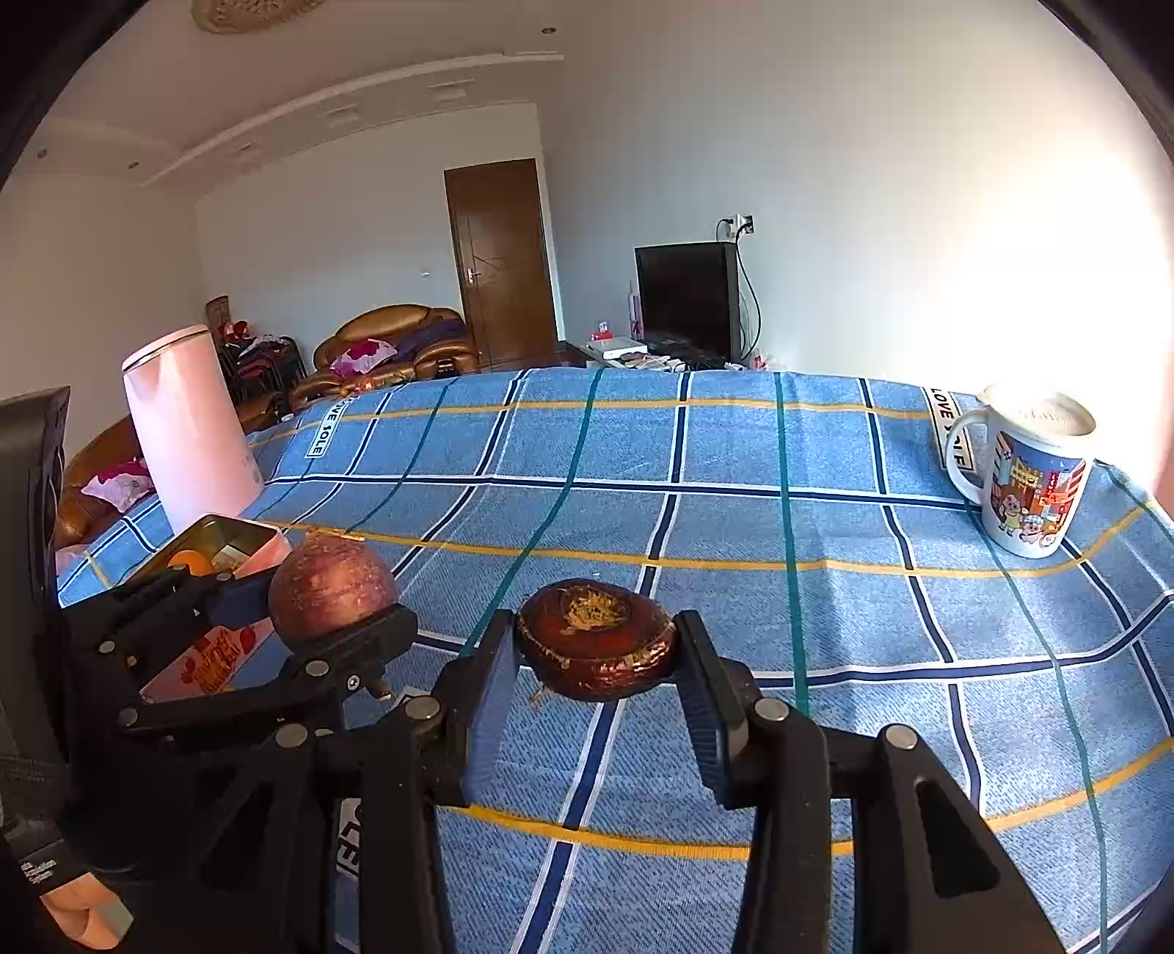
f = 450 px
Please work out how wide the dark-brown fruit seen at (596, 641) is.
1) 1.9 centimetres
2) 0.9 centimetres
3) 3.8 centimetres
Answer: 3
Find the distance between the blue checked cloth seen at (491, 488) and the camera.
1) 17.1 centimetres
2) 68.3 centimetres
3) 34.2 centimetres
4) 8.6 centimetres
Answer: 3
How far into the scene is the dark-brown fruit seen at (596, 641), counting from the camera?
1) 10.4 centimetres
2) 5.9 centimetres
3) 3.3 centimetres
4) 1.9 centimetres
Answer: 1
